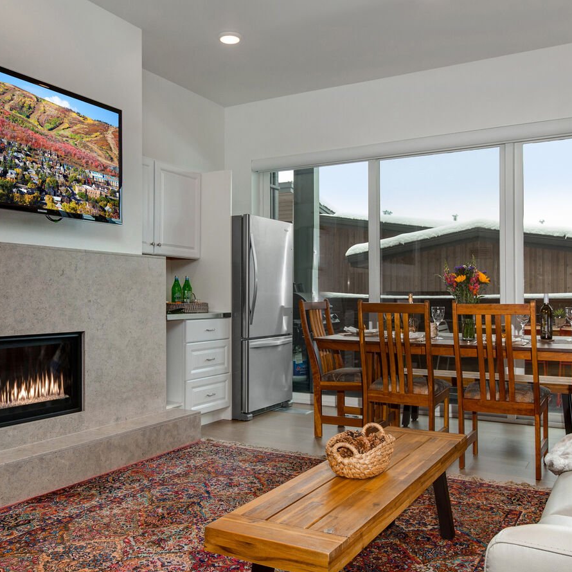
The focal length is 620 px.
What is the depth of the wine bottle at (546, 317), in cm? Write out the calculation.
Opposite edges: (544, 293), (548, 340)
True size ~ 29.8 cm
Size in the image = sqrt((548 - 544)**2 + (340 - 293)**2) = 47 px
Distance = focal length * true size / size in the image = 620 * 29.8 / 47 = 393.1 cm
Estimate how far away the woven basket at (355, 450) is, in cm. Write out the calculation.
Opposite edges: (325, 450), (393, 450)
True size ~ 22.5 cm
Size in the image = 393 - 325 = 68 px
Distance = focal length * true size / size in the image = 620 * 22.5 / 68 = 205.1 cm
